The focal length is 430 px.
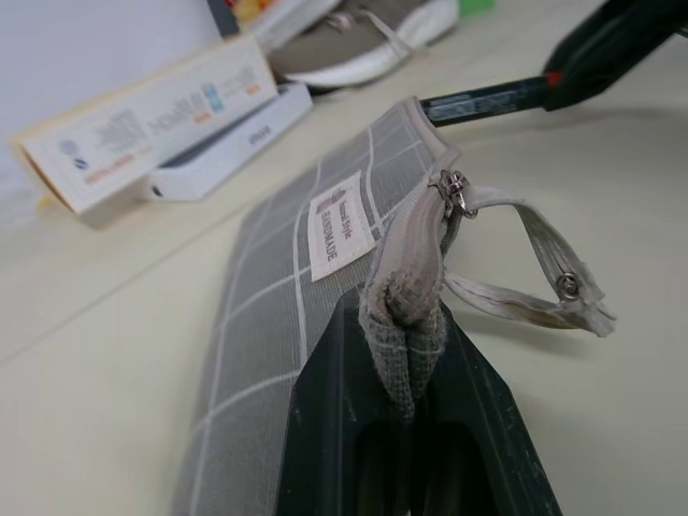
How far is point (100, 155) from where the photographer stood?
316mm

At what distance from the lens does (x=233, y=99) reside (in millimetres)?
377

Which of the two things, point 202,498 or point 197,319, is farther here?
point 197,319

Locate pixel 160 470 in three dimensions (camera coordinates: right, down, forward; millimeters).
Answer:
(-55, 63, 126)

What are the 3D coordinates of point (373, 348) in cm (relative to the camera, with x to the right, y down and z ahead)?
(0.4, 1.3, 6.3)

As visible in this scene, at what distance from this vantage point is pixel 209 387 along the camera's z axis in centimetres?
14.1

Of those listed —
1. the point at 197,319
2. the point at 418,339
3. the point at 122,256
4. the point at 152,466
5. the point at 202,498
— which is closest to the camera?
the point at 418,339

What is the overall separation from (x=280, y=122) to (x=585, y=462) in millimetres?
366

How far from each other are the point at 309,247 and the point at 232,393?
56 millimetres

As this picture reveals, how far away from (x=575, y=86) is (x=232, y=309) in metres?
0.209

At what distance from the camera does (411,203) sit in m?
0.084

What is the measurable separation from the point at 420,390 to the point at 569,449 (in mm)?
64

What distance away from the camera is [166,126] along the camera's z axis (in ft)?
1.123

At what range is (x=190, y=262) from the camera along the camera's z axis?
10.03 inches

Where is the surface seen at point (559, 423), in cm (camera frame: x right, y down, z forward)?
(5.4, 4.1, 10.6)

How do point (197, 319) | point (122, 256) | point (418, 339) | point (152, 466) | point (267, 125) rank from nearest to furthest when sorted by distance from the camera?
point (418, 339) < point (152, 466) < point (197, 319) < point (122, 256) < point (267, 125)

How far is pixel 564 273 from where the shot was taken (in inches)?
4.34

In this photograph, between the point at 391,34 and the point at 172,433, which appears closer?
the point at 172,433

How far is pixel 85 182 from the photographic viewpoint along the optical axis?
12.29 inches

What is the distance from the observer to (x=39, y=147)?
290 mm

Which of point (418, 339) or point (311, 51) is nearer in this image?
point (418, 339)

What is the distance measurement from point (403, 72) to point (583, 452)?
0.428 meters

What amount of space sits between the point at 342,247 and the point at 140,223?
0.833ft
